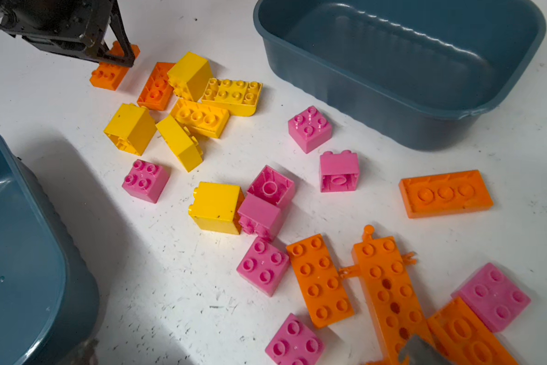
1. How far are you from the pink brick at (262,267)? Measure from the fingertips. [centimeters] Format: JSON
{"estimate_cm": 15.5}
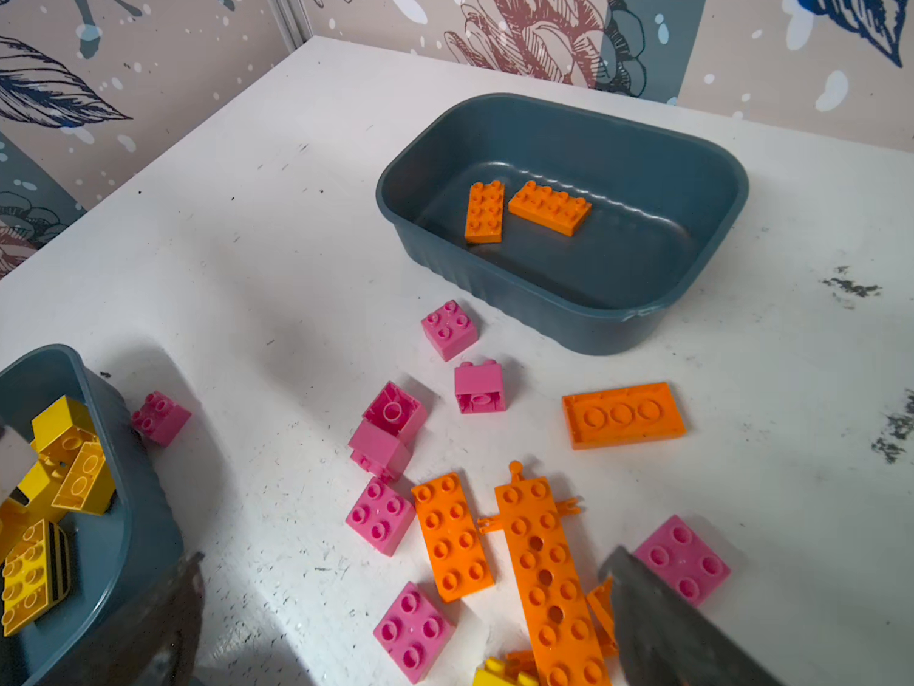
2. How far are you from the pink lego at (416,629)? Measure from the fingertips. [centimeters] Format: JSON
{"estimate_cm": 15.6}
